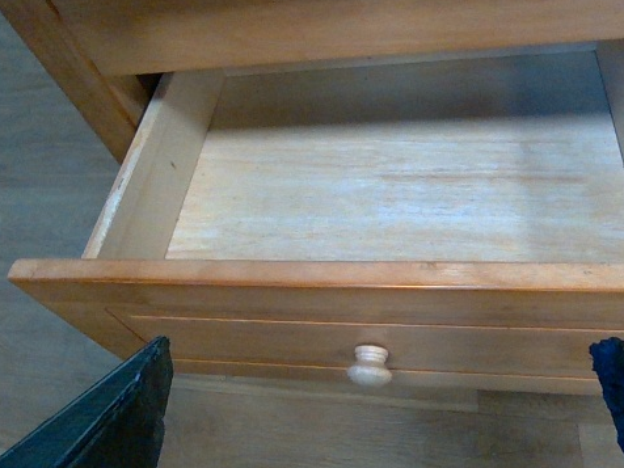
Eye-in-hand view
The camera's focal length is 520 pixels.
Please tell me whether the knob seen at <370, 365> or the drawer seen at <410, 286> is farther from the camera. knob
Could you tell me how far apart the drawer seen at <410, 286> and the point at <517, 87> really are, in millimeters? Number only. 271
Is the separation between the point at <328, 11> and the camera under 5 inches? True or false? false
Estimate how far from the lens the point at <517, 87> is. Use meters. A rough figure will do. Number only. 0.42
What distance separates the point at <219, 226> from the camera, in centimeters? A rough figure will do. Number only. 41
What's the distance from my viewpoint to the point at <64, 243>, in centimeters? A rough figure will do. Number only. 85
